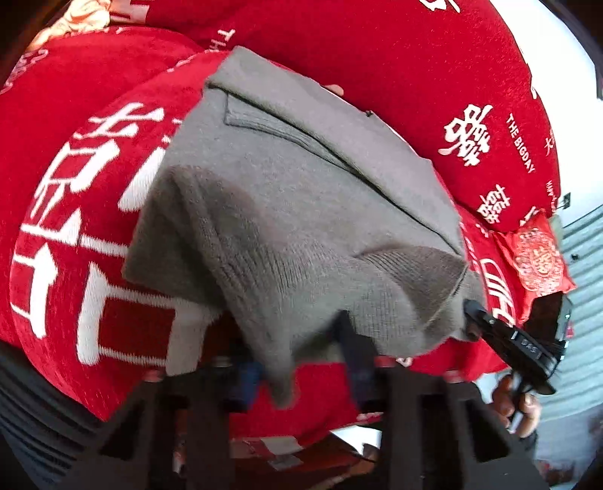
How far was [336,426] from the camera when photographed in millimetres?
163

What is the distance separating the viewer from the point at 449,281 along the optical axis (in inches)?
5.36

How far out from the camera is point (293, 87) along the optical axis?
0.751ft

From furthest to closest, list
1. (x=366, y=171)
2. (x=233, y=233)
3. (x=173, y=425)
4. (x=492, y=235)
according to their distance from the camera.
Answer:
1. (x=492, y=235)
2. (x=366, y=171)
3. (x=233, y=233)
4. (x=173, y=425)

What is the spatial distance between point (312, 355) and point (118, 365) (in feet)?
0.365

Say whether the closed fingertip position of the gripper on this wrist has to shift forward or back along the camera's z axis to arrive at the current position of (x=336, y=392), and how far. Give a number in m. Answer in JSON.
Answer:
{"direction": "forward", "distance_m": 0.029}

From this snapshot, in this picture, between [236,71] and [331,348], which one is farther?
[236,71]

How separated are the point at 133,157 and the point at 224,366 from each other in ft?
0.463

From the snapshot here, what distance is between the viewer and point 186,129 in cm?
13.3

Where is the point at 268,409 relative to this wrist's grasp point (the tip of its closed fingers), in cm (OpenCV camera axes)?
(-2.5, 7.1, 0.6)

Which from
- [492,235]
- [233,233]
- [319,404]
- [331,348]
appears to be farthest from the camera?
[492,235]

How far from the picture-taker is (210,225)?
8.6 cm

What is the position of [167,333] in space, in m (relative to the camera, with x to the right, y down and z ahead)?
(-0.071, 0.040, 0.102)

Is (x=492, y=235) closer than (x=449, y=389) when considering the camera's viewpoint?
No

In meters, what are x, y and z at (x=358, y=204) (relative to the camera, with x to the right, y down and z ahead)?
(0.049, -0.046, 0.198)

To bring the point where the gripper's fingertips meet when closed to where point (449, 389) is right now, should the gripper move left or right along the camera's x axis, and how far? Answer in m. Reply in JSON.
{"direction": "right", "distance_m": 0.050}

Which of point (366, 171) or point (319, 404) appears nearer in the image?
point (319, 404)

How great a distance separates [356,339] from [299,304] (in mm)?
30

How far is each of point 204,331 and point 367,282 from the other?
9.1 cm

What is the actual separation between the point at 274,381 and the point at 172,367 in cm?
5.5

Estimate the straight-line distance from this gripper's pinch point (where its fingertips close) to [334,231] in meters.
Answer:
0.069

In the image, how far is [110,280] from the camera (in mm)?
93

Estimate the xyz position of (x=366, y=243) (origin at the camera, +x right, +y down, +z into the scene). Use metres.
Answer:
(0.051, -0.011, 0.185)

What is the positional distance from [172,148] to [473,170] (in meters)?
0.714

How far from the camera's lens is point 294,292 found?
0.327ft

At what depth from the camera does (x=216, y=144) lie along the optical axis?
14.2 cm

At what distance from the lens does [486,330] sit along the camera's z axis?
19.6 centimetres
